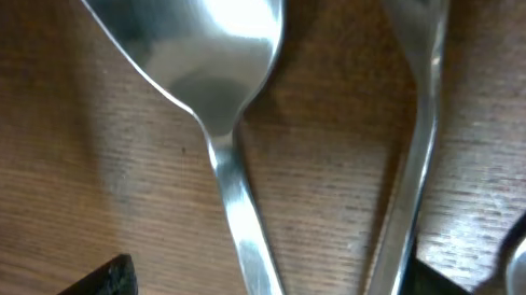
**Quick one: lateral offset from the jaws to the spoon at pixel column 187, row 8 (metres)?**
Left 0.016 m

**Need depth of the spoon at pixel column 187, row 8 from the camera.
(A) 0.020 m
(B) 0.011 m
(C) 0.038 m
(D) 0.071 m**
(D)

**What's the vertical misalignment between the gripper heading and the spoon at pixel column 187, row 8, seen in the wrist cam?
(A) up 0.067 m
(B) down 0.067 m**
(A)

